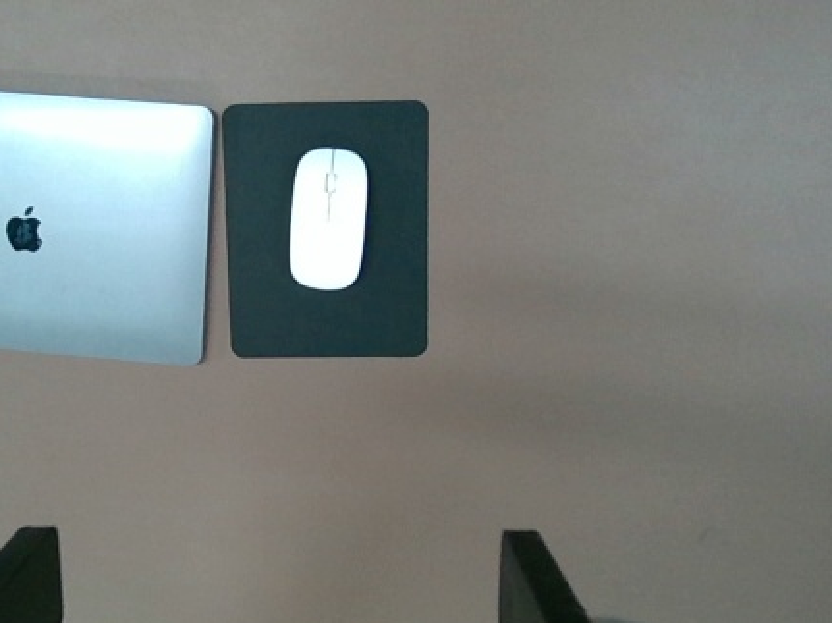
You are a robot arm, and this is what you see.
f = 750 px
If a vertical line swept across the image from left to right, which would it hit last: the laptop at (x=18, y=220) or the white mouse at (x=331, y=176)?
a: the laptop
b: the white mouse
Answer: b
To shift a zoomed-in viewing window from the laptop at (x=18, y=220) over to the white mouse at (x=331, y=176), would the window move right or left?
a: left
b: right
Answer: b
